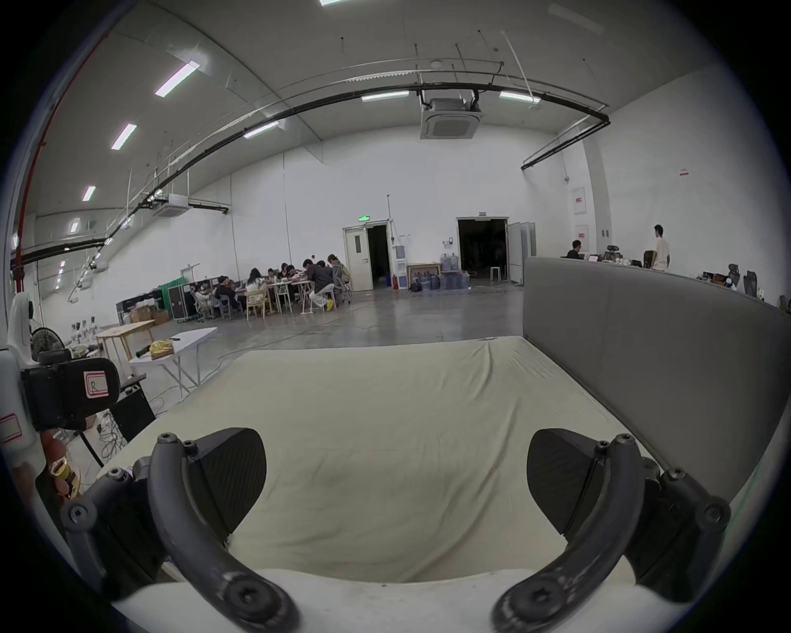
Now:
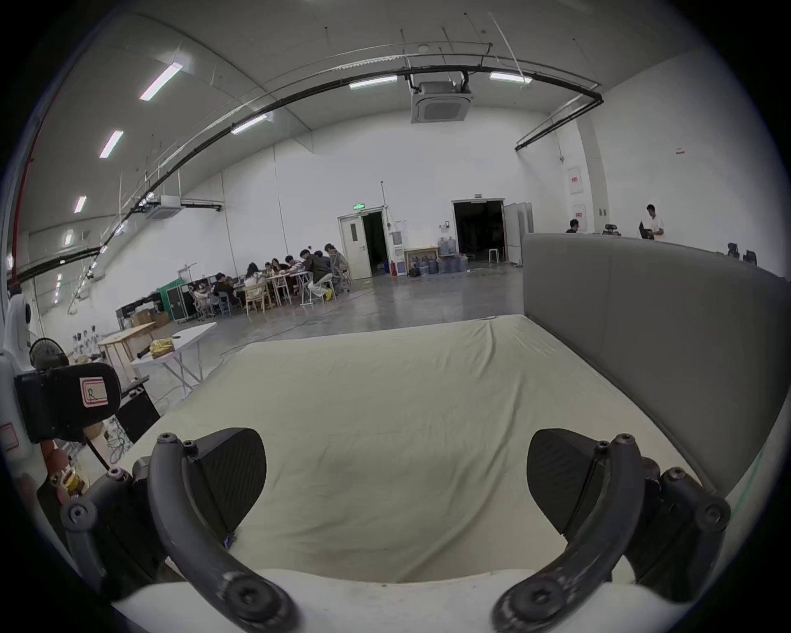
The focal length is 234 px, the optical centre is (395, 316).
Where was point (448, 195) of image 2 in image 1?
[453, 212]
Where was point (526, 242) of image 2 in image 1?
[527, 264]
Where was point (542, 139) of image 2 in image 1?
[548, 159]
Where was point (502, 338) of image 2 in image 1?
[500, 359]
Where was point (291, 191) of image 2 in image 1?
[298, 199]
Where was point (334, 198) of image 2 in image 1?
[340, 209]
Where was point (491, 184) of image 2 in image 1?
[495, 202]
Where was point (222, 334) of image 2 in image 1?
[221, 338]
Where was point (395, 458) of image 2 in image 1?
[389, 475]
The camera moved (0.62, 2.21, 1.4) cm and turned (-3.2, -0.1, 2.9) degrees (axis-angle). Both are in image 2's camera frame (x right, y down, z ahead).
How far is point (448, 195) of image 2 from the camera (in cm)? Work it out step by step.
Same point in image 1: (453, 212)
Lens distortion: too large to triangulate
Depth by eye ≈ 630.9 cm
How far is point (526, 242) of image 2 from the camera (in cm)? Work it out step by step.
Same point in image 1: (527, 264)
Lens distortion: too large to triangulate
Depth by eye ≈ 116.9 cm
